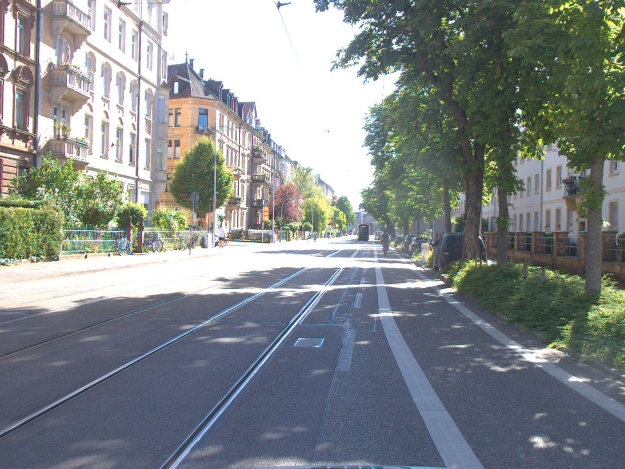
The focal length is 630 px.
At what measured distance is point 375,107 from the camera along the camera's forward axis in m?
60.7

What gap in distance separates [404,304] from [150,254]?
808 inches

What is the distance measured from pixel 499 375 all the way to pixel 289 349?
2655mm

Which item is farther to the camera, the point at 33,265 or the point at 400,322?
the point at 33,265

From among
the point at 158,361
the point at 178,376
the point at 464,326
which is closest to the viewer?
the point at 178,376

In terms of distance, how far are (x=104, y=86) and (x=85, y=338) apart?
38.1 metres

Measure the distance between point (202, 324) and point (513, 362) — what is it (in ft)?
15.6

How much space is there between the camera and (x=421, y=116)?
30136 millimetres

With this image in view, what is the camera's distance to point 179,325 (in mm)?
9706

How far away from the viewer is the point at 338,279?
63.7 ft

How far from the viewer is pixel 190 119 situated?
235 feet

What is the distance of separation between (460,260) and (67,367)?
1614 centimetres

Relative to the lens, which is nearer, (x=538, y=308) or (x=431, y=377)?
(x=431, y=377)

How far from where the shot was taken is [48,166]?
29125 mm

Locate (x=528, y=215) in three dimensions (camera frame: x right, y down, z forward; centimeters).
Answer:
(1928, -161, 5579)

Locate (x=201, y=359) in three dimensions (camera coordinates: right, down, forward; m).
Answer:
(-1.26, 1.36, 7.23)

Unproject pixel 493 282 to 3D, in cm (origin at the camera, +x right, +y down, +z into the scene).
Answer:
(421, 106, 1461)

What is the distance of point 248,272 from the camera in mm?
20806

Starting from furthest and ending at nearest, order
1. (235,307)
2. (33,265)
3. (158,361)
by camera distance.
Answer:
(33,265) > (235,307) > (158,361)

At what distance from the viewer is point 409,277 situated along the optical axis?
21266 millimetres

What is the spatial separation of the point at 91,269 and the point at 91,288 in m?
7.53

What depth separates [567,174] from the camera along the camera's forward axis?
44.2 metres

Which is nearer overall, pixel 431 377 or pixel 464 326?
pixel 431 377
